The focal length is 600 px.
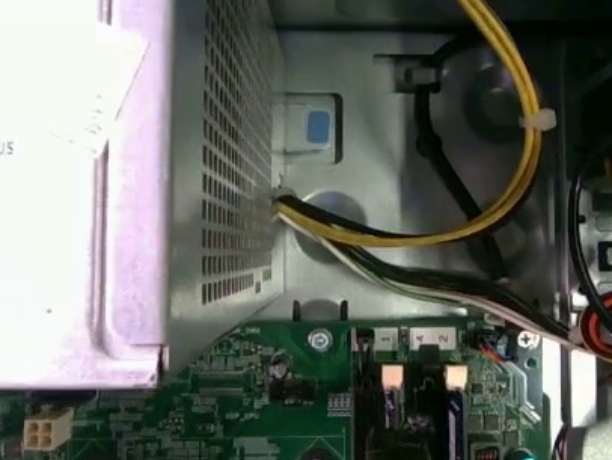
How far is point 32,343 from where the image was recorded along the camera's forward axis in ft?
0.235

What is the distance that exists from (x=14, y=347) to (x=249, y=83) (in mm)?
84

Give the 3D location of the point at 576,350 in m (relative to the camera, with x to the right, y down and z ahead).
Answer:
(0.098, 0.044, 0.210)

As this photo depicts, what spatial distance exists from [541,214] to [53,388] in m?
0.188

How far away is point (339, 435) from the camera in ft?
0.686

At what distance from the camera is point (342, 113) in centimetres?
22.4

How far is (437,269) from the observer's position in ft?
0.715

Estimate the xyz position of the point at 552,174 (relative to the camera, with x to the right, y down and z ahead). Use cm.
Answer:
(9.2, -2.1, 21.6)

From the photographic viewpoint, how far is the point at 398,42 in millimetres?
224

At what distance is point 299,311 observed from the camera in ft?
0.719

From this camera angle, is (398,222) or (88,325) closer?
(88,325)

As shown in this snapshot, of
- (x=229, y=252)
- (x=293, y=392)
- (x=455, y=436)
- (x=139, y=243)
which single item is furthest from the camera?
(x=293, y=392)

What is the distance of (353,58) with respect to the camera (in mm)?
225

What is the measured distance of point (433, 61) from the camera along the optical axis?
8.70 inches

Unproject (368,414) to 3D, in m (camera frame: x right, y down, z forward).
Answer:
(0.022, 0.063, 0.204)

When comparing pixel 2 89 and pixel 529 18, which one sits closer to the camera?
pixel 2 89

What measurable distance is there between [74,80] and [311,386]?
0.158m

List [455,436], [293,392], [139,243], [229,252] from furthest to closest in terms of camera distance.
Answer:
1. [293,392]
2. [455,436]
3. [229,252]
4. [139,243]

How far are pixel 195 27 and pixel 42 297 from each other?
0.135ft

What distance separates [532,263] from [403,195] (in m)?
0.055

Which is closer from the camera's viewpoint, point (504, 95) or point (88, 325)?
point (88, 325)

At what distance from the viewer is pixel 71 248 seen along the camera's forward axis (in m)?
0.072
